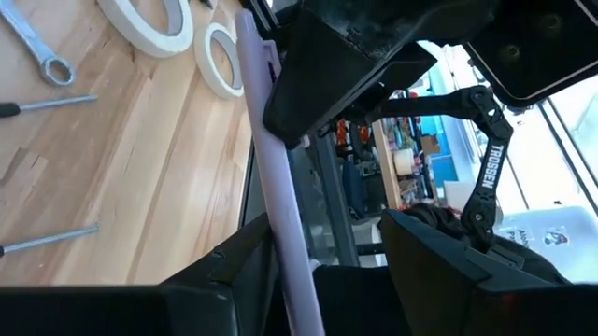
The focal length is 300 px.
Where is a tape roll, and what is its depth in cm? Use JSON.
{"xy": [215, 32], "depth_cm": 41.1}
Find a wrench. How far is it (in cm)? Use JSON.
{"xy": [50, 62], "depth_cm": 21.2}
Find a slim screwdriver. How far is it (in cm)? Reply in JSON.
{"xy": [15, 108], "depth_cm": 18.7}
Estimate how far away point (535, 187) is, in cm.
331.7
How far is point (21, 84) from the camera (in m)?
0.197
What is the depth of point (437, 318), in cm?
6.9
